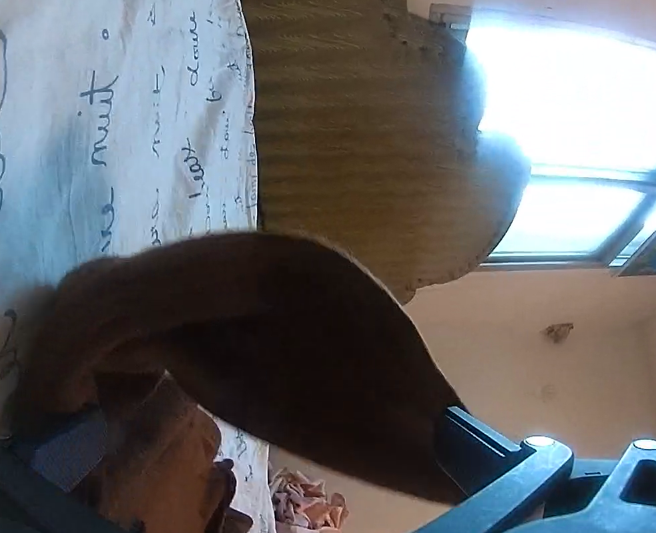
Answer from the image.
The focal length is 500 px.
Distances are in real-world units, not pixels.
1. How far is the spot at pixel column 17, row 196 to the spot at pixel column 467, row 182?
4.4 feet
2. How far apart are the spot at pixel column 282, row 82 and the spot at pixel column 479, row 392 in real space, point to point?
6.9 feet
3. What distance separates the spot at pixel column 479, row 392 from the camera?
8.4 feet
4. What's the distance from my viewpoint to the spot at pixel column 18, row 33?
0.3 feet
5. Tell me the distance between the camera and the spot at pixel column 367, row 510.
7.3 feet
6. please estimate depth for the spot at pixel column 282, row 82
3.3 feet
